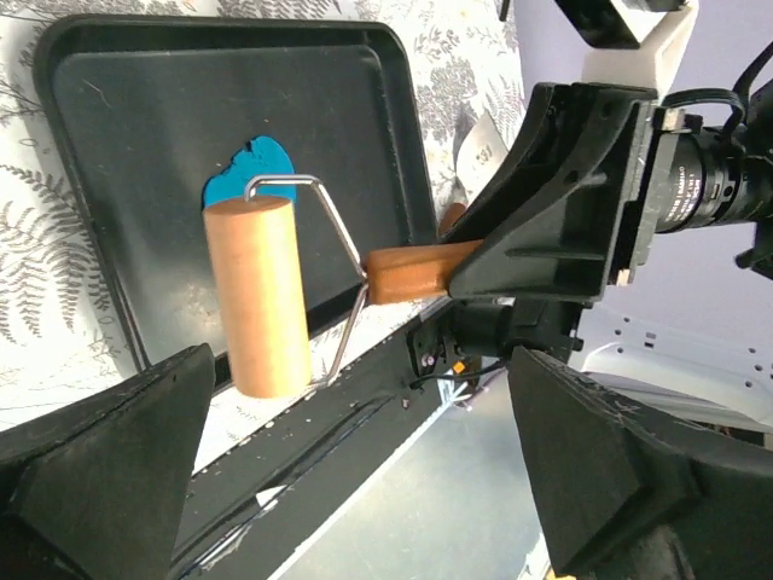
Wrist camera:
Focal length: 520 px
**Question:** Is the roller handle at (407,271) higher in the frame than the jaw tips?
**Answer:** yes

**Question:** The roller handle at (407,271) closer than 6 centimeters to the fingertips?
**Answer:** no

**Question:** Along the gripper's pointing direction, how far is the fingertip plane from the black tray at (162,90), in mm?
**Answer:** 242 millimeters

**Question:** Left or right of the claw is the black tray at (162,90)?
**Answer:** left

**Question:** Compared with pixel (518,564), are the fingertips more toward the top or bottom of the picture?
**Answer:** top

